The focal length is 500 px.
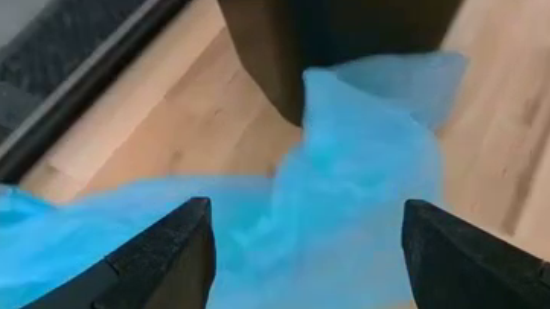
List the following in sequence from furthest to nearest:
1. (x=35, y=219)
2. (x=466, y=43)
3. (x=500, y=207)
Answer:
(x=466, y=43) → (x=500, y=207) → (x=35, y=219)

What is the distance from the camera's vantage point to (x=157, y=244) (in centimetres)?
8.2

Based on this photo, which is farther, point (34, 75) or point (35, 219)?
point (34, 75)

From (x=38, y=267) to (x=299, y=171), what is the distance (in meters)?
0.154

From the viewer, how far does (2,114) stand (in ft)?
2.324

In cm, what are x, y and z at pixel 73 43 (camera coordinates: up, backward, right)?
(17.7, -77.3, -32.0)

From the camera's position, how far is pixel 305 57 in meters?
0.312

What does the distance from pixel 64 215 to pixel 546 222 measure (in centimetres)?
32.3

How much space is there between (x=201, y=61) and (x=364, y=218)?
0.244 m

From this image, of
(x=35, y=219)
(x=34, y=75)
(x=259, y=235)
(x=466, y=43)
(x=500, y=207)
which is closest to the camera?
(x=259, y=235)

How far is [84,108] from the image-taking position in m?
0.444

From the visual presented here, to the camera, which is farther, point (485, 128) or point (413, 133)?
point (485, 128)

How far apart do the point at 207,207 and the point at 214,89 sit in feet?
1.147

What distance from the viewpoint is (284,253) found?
26.0 centimetres

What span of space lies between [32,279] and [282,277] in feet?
0.442

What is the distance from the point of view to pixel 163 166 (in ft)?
1.333

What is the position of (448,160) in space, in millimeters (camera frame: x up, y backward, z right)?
(-5, -387, 135)

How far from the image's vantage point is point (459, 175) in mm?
379

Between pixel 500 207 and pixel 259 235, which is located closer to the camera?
pixel 259 235

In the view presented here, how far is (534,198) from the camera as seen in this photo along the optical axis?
36.4 centimetres

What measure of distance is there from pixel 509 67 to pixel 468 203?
141mm

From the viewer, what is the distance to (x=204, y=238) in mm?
96

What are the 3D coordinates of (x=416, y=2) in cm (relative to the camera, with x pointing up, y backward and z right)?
(9.7, -31.2, 9.0)
